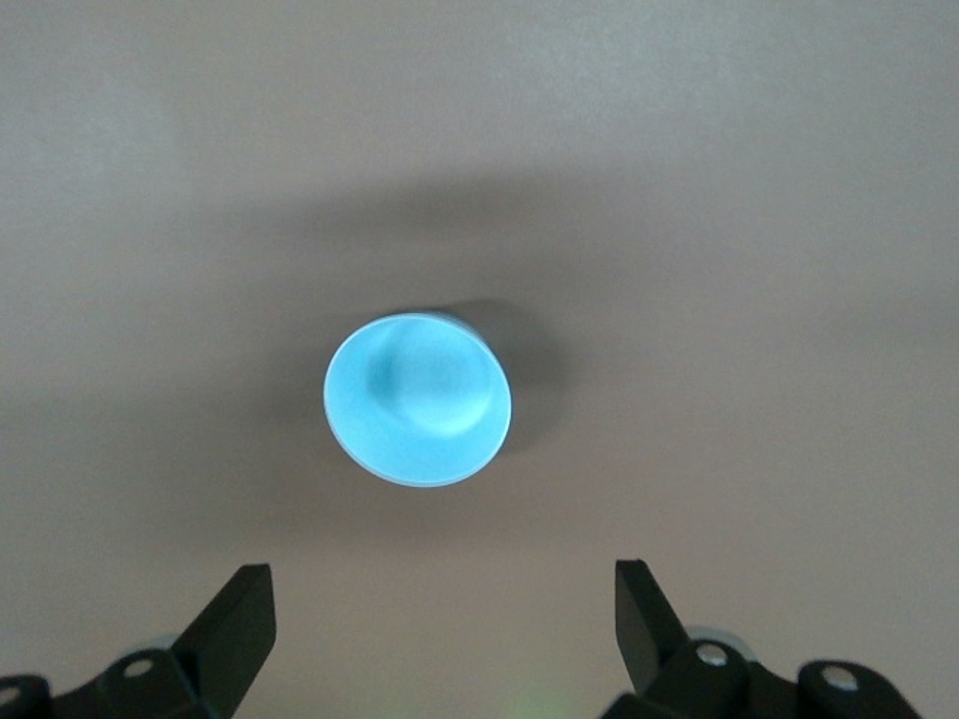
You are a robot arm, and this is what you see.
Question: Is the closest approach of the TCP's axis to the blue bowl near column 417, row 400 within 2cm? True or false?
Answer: False

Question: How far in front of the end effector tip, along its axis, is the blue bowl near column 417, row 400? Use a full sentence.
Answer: Ignoring sideways offset, the blue bowl near column 417, row 400 is ahead of the fingertips along the gripper's pointing direction by 9.9in.

